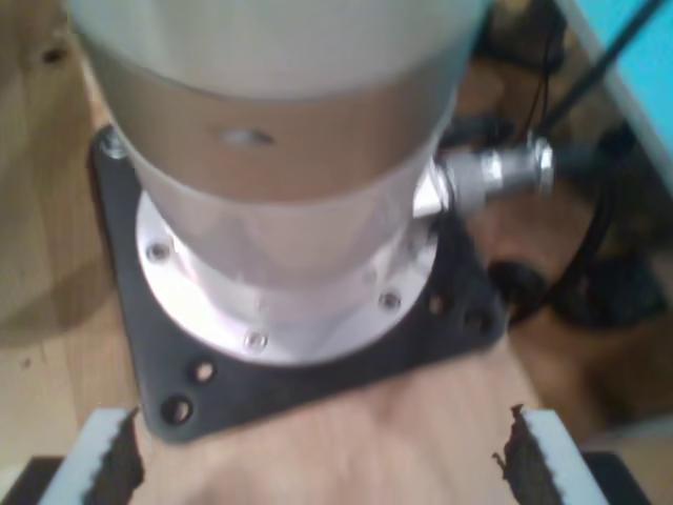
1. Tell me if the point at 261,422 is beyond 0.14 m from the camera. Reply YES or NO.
YES
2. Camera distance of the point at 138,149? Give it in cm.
I'd estimate 14.6 cm.
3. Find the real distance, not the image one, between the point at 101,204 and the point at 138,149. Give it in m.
Roughly 0.139 m.
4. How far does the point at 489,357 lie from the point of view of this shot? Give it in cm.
25.7 cm, roughly.
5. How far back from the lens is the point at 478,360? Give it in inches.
About 10.1 in from the camera.
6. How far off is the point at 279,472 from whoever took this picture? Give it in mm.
Close to 237 mm.
